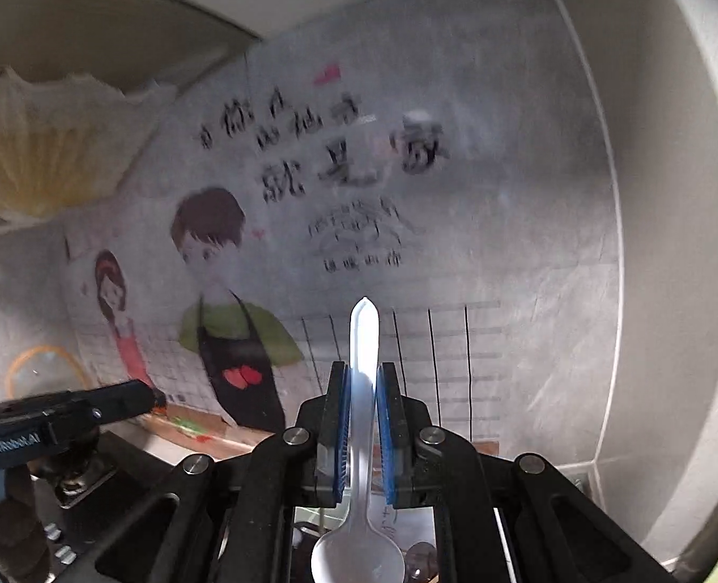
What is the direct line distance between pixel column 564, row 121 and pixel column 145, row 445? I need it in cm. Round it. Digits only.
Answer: 103
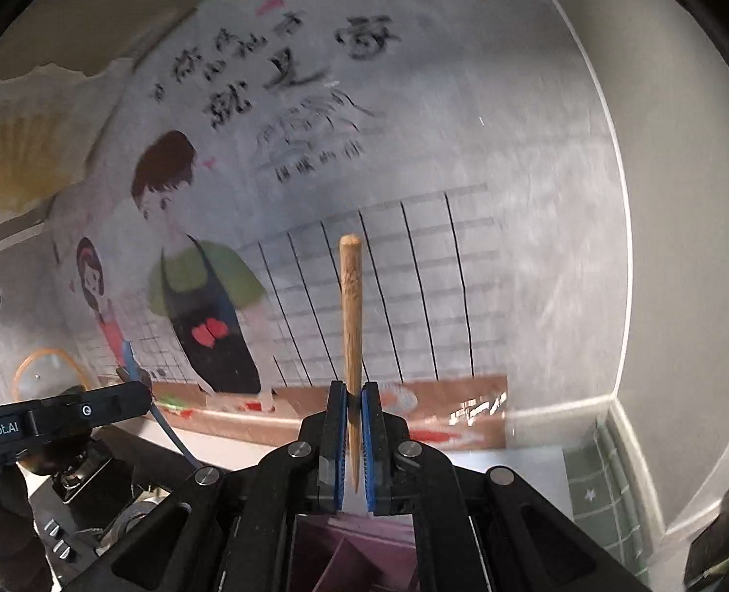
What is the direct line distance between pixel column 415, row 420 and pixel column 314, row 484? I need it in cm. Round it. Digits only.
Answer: 31
